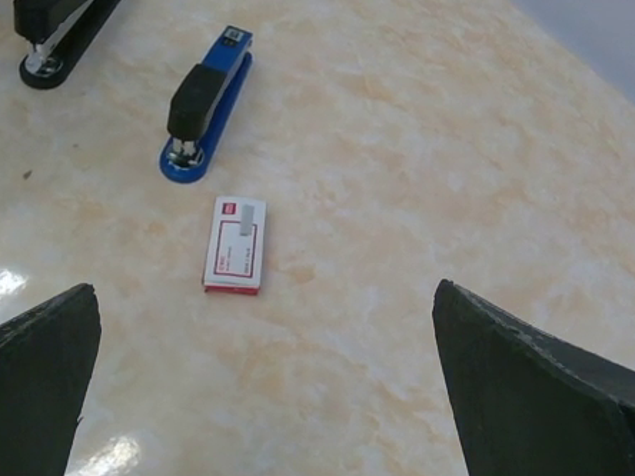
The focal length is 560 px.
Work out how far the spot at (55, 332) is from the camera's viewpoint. About 11.6 centimetres from the camera.
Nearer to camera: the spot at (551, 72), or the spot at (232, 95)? That would be the spot at (232, 95).
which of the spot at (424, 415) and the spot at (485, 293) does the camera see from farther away The spot at (485, 293) is farther.
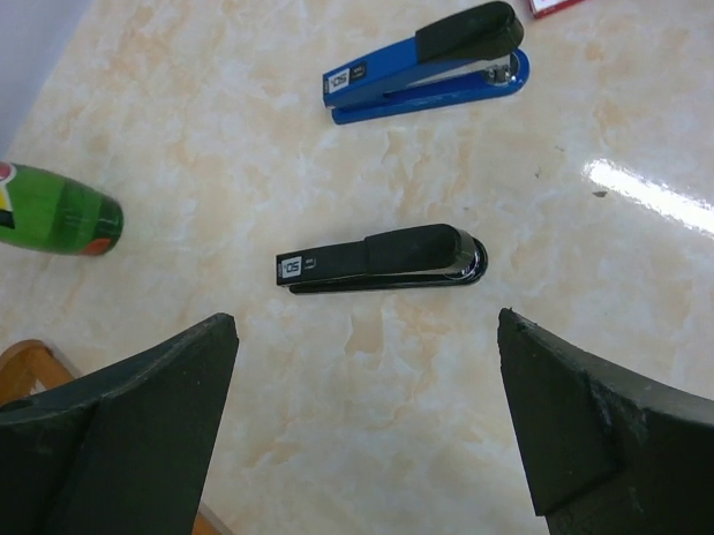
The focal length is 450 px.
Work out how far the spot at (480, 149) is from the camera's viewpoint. About 33.2 centimetres from the camera.
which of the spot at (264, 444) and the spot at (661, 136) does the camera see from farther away The spot at (264, 444) is farther.
